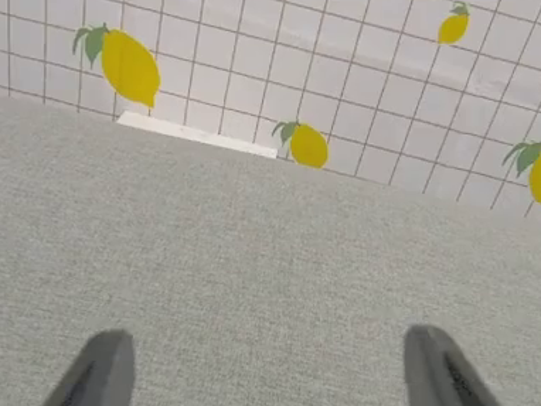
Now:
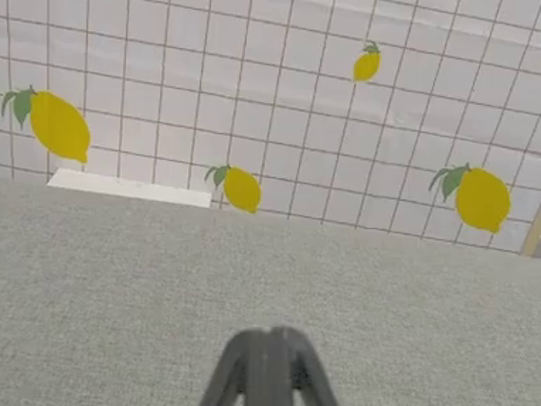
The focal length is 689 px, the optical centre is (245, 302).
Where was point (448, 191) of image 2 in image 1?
[522, 167]
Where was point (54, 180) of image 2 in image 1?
[124, 122]
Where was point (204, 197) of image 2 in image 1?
[270, 152]
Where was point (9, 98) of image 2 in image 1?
[81, 34]
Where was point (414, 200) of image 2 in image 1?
[485, 173]
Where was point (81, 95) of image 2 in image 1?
[154, 37]
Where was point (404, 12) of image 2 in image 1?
out of view
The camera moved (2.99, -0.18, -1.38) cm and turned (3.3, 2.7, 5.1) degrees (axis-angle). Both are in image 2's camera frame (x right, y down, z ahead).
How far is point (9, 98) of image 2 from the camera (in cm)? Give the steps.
Same point in image 1: (81, 34)
Lens distortion: small
Corrected for the turn = (81, 34) rotated by (-3.3, -2.7, -5.1) degrees = (29, 92)
Shift in x = 29 - 9 = 20 px
Pixels from centre = 29 - 245 = -216 px
Depth = (focal length * move right - pixels from centre * move ahead) / shift = (689 * 2.99 - (-216) * (-1.38)) / 20 = (2060.11 - 298.08) / 20 = 1762.03 / 20 = 88.1 cm
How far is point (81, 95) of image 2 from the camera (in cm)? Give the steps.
Same point in image 1: (154, 37)
Lens distortion: small
Corrected for the turn = (154, 37) rotated by (-3.3, -2.7, -5.1) degrees = (102, 90)
Shift in x = 102 - 81 = 21 px
Pixels from centre = 102 - 245 = -143 px
Depth = (focal length * move right - pixels from centre * move ahead) / shift = (689 * 2.99 - (-143) * (-1.38)) / 21 = (2060.11 - 197.34) / 21 = 1862.77 / 21 = 88.7 cm
